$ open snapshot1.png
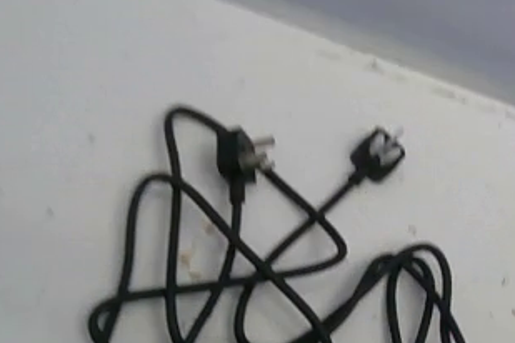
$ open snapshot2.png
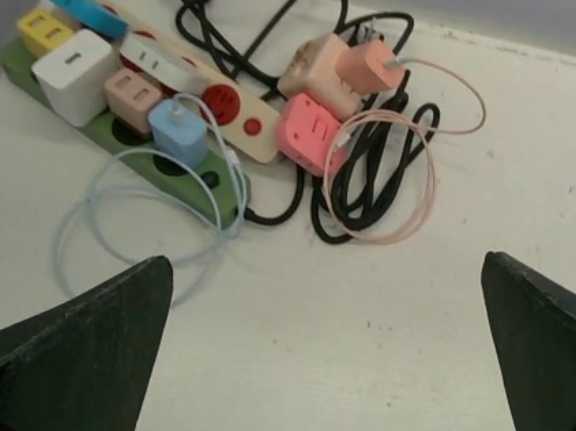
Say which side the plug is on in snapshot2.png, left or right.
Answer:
Left
